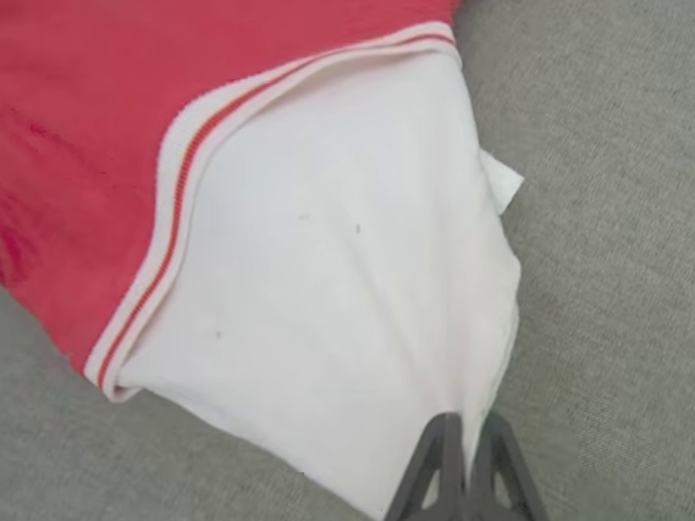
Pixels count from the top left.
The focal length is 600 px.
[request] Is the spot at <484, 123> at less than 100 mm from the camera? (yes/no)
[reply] no
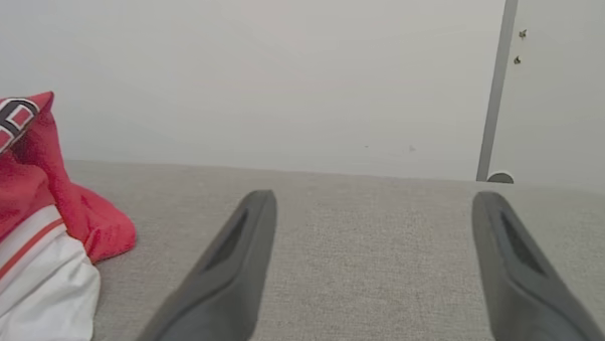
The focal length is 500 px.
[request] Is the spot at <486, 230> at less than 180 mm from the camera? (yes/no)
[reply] yes
